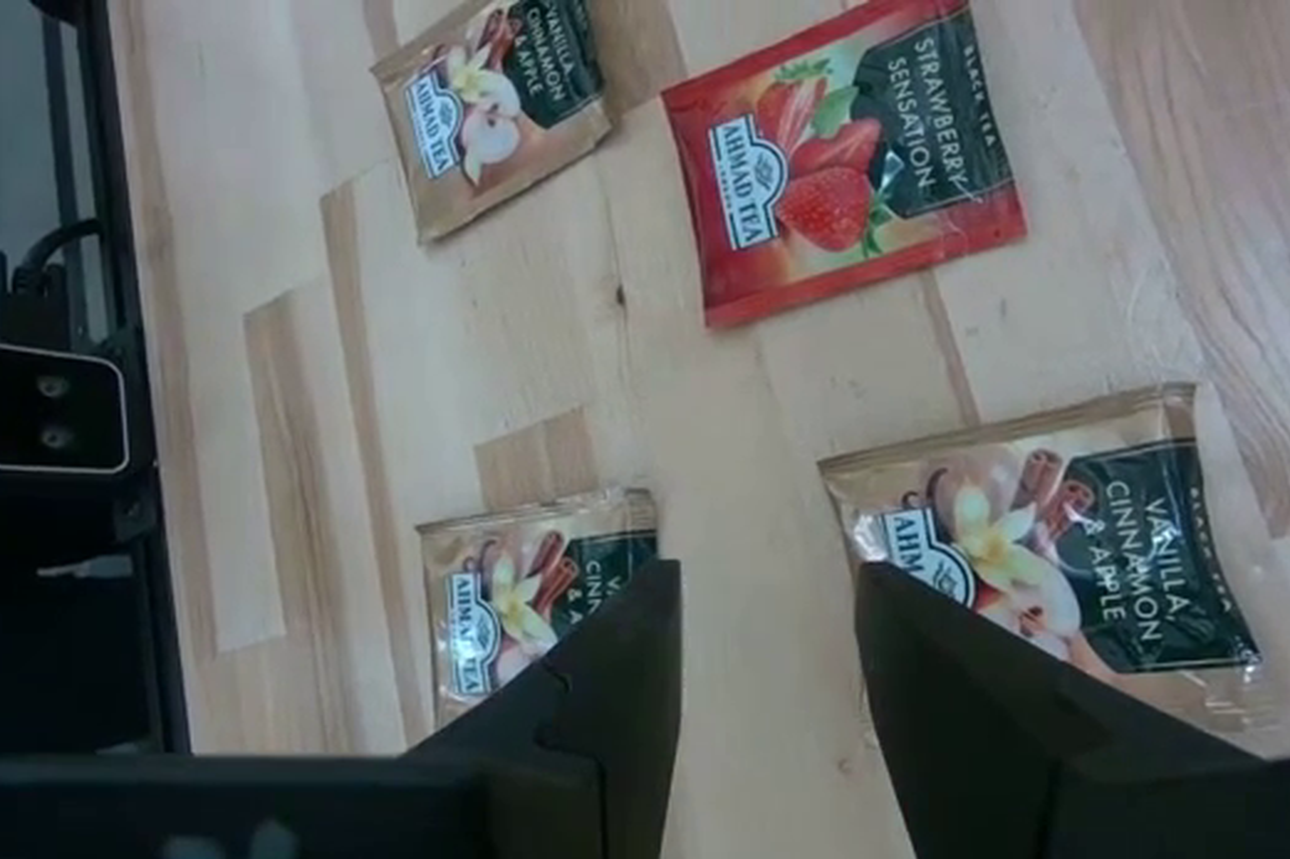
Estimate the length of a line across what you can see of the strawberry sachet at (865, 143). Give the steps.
Physical span ≈ 7.2 cm
Opposite edges: (688, 198), (989, 106)
Span in the image = √((989 - 688)² + (198 - 106)²) = 315 px
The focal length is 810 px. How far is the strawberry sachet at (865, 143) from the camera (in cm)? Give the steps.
Depth = focal length × physical span / span in the image = 810 × 7.2 / 315 = 18.5 cm
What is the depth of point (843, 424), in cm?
18.6
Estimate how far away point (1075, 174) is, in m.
0.169
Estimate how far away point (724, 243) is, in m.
0.198
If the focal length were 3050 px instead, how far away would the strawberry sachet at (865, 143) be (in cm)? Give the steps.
Depth = focal length × physical span / span in the image = 3050 × 7.2 / 315 = 69.7 cm
